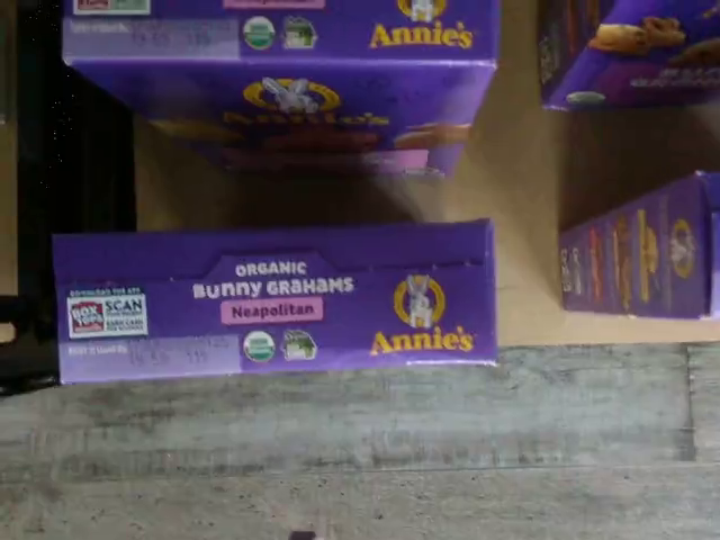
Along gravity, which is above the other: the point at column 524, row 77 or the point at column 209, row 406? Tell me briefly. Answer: The point at column 524, row 77 is higher.
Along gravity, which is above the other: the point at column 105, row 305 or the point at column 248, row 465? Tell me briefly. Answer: It's the point at column 105, row 305.
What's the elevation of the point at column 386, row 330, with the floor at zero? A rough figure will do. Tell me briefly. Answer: It's 27cm up.
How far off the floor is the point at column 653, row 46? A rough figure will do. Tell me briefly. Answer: Its height is 18cm.
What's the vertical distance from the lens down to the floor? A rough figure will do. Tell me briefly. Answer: The camera is at 48cm.
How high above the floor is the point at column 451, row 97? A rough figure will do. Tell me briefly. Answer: Its height is 24cm.
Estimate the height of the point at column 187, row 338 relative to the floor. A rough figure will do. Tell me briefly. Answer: It's 28cm up.
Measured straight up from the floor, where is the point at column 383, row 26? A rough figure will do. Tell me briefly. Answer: It's 28cm up.
